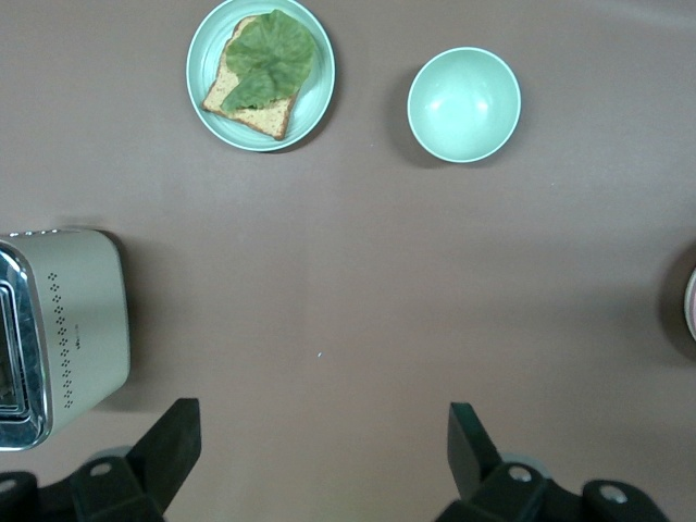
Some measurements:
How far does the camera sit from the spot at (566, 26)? 535 millimetres.
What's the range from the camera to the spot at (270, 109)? 552 millimetres.
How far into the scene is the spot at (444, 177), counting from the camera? 574 millimetres.
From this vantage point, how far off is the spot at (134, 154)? 599 millimetres.
